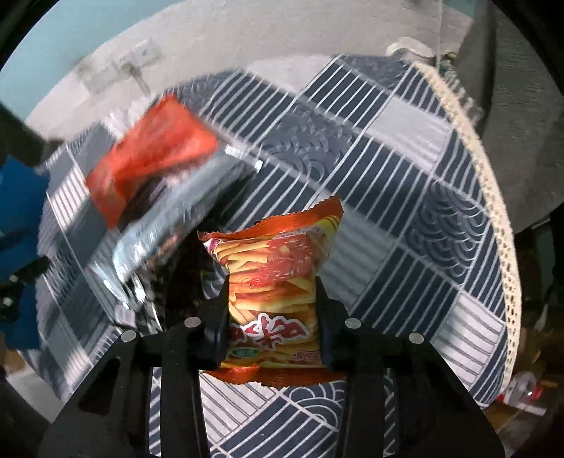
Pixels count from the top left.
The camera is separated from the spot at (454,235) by 5 inches.
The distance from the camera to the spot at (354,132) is 7 inches.
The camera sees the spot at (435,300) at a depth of 5 inches.
